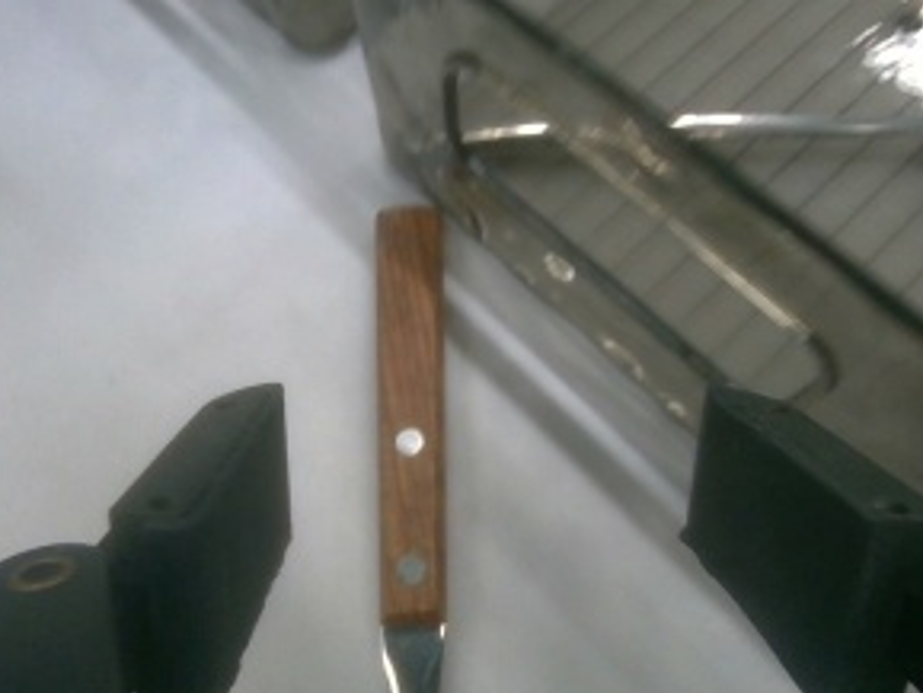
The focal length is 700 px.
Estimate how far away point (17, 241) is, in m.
0.19
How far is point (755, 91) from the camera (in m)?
0.18
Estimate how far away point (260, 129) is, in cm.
19.2
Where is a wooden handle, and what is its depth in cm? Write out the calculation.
Position in the image: (407, 225)
Endpoints: (408, 209), (413, 624)
Size in the image = √((413 - 408)² + (624 - 209)²) = 415 px
Real size ≈ 9.6 cm
Distance = focal length · real size / size in the image = 700 · 9.6 / 415 = 16.2 cm
